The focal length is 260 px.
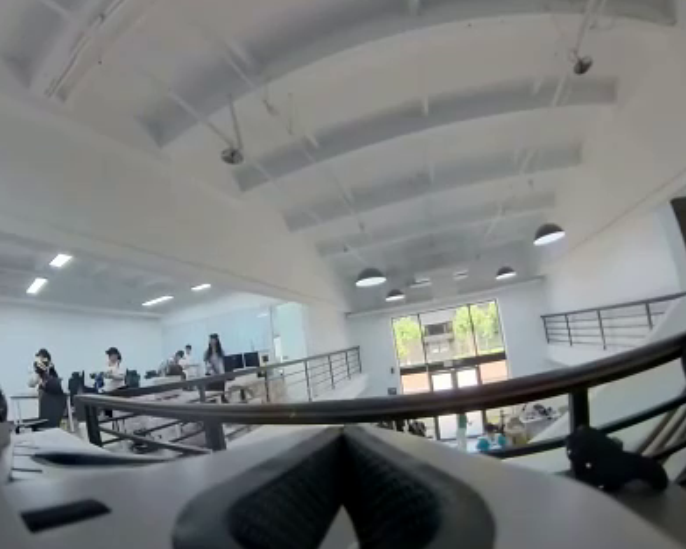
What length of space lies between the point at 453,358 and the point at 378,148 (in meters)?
5.347

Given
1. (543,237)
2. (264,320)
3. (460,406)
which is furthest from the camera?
(264,320)

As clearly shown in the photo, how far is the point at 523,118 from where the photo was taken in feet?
10.545

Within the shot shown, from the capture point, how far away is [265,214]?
472.0 centimetres

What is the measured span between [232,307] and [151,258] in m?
3.595

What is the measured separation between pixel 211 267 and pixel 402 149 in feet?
10.639

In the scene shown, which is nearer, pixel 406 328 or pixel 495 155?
pixel 495 155

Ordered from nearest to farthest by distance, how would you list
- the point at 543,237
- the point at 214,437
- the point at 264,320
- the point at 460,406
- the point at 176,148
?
1. the point at 460,406
2. the point at 214,437
3. the point at 176,148
4. the point at 543,237
5. the point at 264,320

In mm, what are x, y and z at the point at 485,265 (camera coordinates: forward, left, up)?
(6537, -3745, 272)

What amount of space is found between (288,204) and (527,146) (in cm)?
433.4

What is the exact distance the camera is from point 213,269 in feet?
10.887

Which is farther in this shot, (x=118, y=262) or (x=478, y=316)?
(x=478, y=316)

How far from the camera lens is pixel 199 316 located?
19.052ft

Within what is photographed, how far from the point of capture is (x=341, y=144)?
11.589 ft

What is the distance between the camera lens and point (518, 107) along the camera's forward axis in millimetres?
2880

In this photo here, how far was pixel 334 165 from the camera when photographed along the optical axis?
4.013 meters

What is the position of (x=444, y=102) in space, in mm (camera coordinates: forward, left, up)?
(3096, -1325, 2290)

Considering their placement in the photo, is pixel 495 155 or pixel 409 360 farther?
pixel 409 360

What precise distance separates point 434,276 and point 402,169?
3.386 metres

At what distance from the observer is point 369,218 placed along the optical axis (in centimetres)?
549.2

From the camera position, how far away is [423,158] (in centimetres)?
409.6

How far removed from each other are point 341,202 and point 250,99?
2702 mm

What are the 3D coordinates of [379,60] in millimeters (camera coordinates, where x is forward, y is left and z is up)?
(2387, -375, 2242)
